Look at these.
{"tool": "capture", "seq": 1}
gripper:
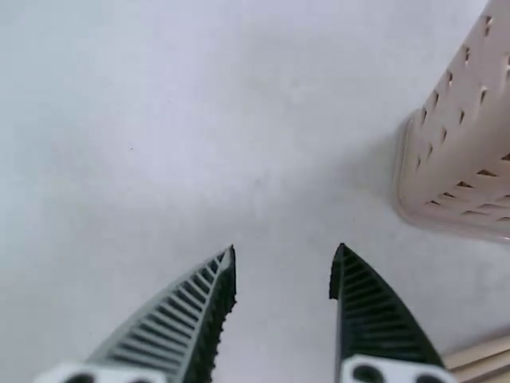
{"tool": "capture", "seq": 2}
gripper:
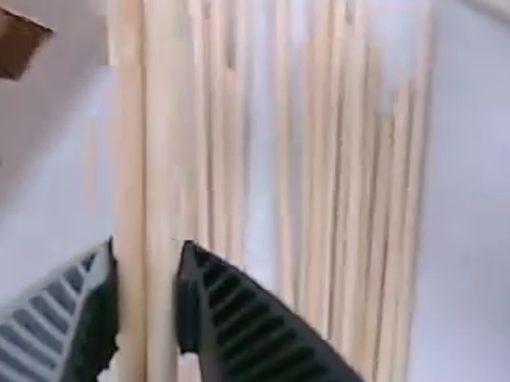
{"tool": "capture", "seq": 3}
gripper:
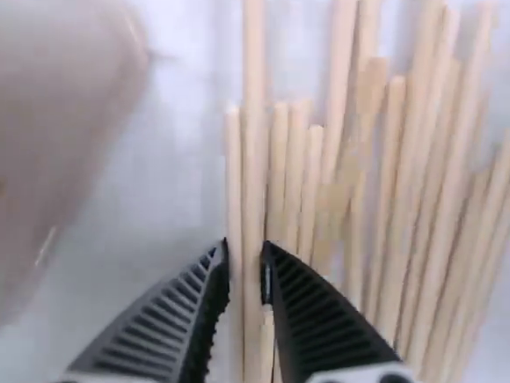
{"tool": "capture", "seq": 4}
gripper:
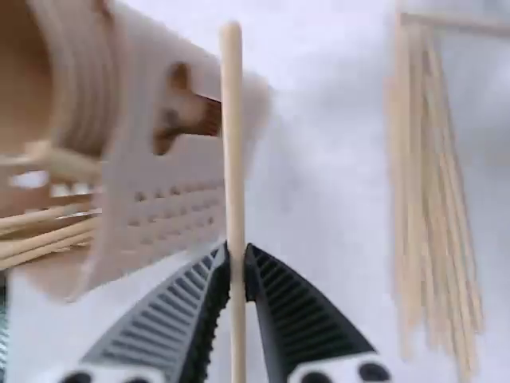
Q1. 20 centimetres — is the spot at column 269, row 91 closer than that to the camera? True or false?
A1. false

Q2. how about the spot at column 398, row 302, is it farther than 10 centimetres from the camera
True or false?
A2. true

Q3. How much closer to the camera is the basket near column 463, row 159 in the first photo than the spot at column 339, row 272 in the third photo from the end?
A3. 15.3 centimetres

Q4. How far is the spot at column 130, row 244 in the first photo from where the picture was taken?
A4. 20.9 centimetres

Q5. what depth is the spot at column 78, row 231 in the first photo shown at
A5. 21.6 centimetres

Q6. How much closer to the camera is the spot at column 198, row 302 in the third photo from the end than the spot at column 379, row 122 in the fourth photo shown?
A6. 13.0 centimetres

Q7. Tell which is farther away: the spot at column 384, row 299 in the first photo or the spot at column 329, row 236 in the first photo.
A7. the spot at column 329, row 236 in the first photo

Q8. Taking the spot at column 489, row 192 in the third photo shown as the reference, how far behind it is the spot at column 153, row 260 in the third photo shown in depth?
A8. 2.2 centimetres

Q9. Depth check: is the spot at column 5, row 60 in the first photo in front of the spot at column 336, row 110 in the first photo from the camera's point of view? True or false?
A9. false

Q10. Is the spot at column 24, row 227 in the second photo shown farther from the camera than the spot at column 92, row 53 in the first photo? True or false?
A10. true

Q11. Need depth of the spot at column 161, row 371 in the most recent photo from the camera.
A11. 7.7 centimetres

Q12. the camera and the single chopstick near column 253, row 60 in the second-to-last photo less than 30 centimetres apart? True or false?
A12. true

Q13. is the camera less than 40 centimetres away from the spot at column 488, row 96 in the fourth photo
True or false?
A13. true

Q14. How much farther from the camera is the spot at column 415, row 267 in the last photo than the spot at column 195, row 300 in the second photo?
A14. 13.3 centimetres

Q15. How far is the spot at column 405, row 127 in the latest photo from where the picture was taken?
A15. 24.3 centimetres

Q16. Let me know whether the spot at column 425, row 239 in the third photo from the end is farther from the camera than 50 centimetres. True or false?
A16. false

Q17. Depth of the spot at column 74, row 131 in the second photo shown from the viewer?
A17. 27.8 centimetres

